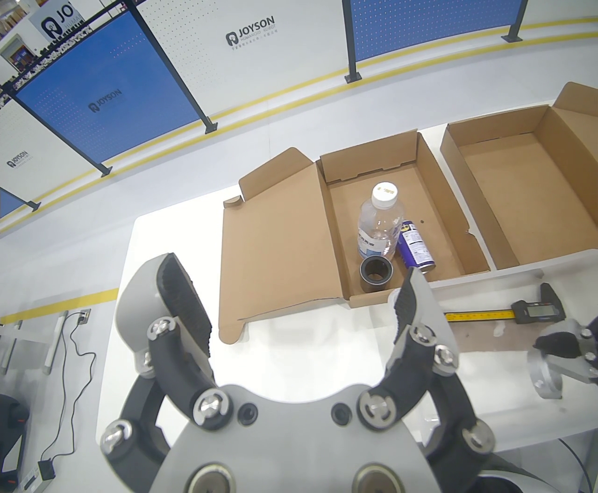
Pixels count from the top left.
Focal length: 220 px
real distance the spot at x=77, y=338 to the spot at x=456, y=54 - 388.8 centimeters
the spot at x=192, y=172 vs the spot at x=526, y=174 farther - the spot at x=192, y=172
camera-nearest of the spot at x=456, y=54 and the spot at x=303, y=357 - the spot at x=303, y=357
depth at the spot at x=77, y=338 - 158.9 centimeters
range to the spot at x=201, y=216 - 61.0 centimeters
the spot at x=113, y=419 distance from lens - 44.6 centimeters
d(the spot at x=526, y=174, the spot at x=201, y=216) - 74.7 centimeters
